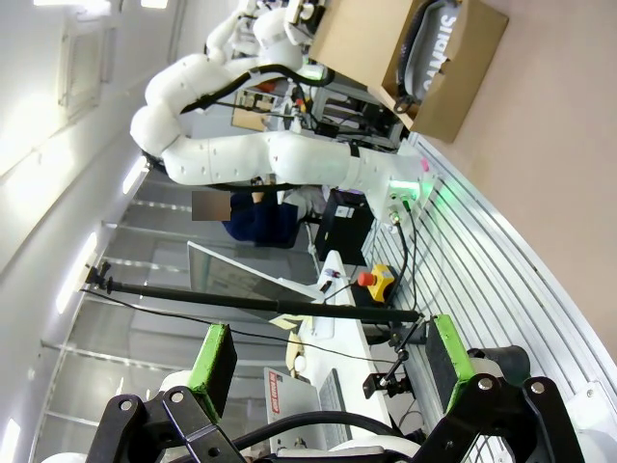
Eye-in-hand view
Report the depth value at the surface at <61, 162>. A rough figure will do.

The depth is 7 ft.

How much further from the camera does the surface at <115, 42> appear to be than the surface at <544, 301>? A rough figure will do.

by 7 ft

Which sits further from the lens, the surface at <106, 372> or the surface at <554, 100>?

It's the surface at <106, 372>.

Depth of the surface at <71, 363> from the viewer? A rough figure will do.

It's roughly 7 ft from the lens.

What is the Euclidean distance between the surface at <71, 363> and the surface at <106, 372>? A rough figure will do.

The distance is about 1 ft.

